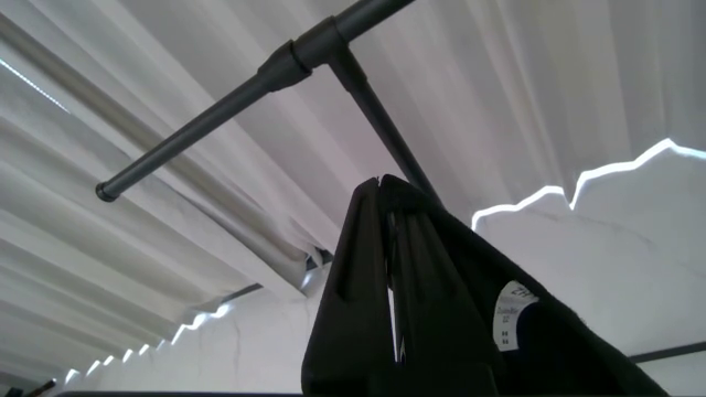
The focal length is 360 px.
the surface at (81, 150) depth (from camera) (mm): 1195
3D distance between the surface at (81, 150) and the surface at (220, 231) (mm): 544
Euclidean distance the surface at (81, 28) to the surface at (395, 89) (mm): 880
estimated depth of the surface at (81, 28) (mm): 946
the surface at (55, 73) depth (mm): 1052
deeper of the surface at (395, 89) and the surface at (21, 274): surface at (21, 274)
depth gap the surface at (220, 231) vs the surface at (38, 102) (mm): 360
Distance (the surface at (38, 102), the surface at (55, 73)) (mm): 120
